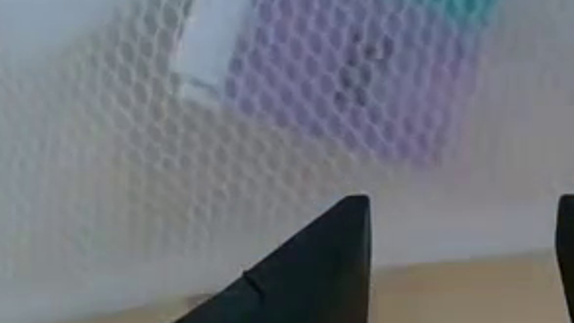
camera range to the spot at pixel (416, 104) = 153 mm.
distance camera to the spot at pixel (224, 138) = 160 mm.
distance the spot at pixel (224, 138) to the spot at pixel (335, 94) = 29 mm.
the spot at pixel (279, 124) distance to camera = 158 mm.
